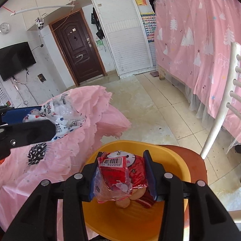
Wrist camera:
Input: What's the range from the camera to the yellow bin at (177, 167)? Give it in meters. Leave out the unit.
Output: 0.19
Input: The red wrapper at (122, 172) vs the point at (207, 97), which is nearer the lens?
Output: red wrapper at (122, 172)
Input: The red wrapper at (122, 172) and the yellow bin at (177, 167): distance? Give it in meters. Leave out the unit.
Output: 0.16
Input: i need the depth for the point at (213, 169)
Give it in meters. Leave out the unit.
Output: 0.61
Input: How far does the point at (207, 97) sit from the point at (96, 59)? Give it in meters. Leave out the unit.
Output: 2.64
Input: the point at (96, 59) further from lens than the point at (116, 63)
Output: Yes
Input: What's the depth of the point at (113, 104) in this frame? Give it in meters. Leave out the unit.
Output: 1.68
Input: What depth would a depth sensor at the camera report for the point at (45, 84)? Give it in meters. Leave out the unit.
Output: 1.92
